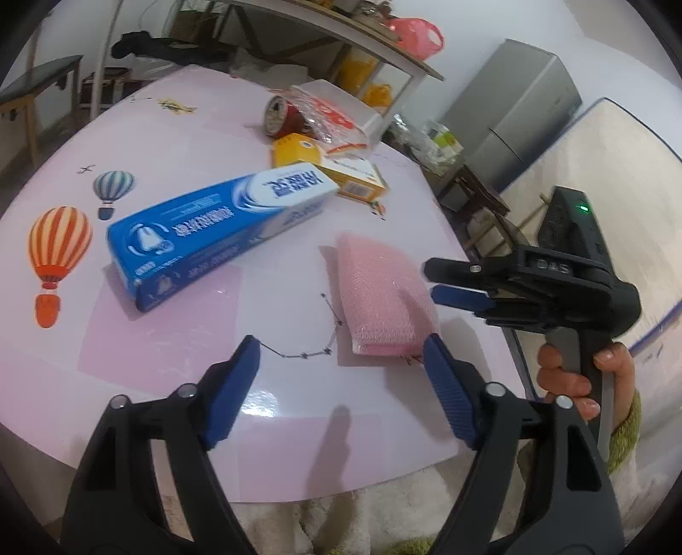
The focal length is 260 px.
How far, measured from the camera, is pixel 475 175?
134.4 centimetres

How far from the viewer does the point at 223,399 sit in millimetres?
76

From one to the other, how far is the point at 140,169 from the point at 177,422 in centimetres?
22.5

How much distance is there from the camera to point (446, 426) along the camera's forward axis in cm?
17.7

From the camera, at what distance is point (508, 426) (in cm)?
5.5

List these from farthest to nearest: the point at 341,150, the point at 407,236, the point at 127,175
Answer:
the point at 407,236, the point at 341,150, the point at 127,175

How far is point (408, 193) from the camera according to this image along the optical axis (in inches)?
17.00

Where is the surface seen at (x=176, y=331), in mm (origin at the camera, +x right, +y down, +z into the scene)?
(-95, 34, 125)

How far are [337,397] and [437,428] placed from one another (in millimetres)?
93

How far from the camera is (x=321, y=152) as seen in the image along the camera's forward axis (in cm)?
28.4

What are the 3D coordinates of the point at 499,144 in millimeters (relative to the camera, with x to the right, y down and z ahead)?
(1124, -914, 1470)

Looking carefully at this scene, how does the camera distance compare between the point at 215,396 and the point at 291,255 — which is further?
the point at 291,255

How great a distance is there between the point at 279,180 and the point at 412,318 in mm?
153

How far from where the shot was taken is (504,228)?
1133 millimetres

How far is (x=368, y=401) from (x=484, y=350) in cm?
18.4

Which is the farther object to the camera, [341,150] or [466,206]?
[466,206]

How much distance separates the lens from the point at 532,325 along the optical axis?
179mm

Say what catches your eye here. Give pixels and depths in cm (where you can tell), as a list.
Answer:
- fridge (518, 124): 132.7 cm
- pink table (179, 333): 12.6 cm
- red can (281, 122): 28.6 cm
- yellow carton (337, 169): 27.6 cm
- clear snack bag (330, 118)
- mattress (618, 171)
